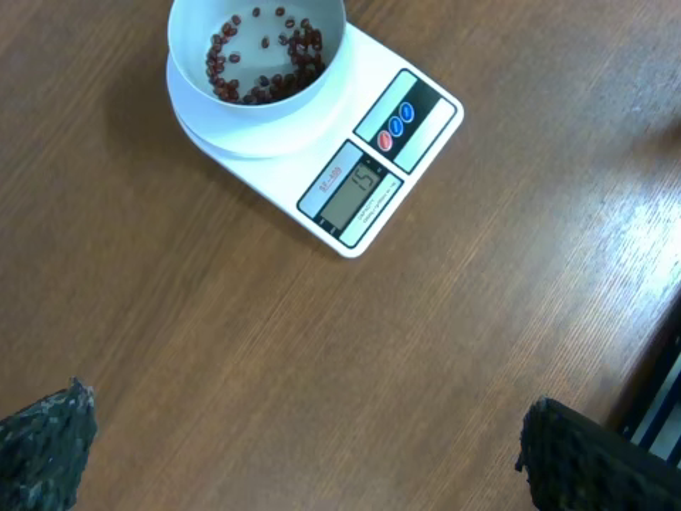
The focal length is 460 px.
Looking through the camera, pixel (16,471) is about 0.068 meters away.
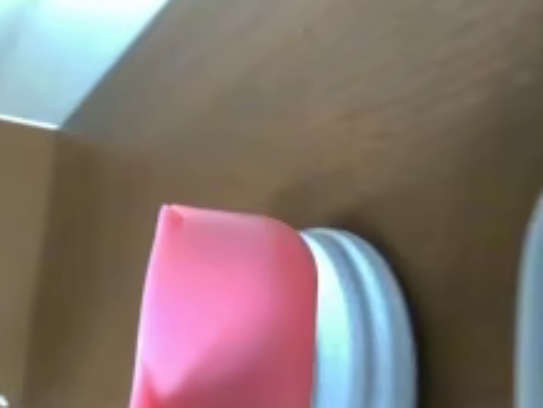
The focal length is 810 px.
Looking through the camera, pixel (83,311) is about 0.885 meters away.
